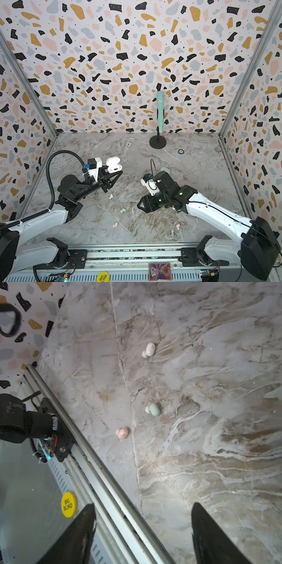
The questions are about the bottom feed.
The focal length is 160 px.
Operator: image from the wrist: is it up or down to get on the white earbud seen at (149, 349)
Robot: up
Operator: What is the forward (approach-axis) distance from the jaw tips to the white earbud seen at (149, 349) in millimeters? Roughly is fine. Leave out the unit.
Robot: 242
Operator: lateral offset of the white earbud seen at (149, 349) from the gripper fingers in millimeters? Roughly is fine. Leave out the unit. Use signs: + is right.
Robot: 14
